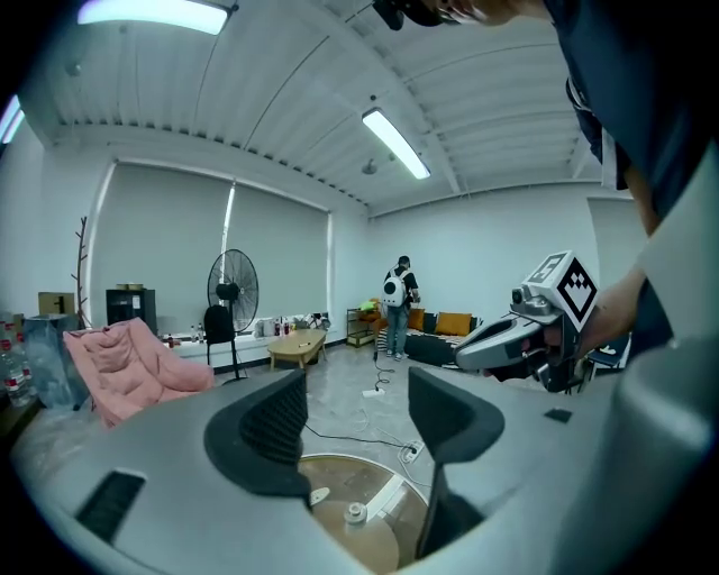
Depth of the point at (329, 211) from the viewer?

128.2 inches

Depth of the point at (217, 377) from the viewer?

62.5 inches

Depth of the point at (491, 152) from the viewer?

63.5 inches

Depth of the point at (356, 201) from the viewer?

138.0 inches

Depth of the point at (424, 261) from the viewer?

125.4 inches

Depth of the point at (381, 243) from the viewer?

151.3 inches

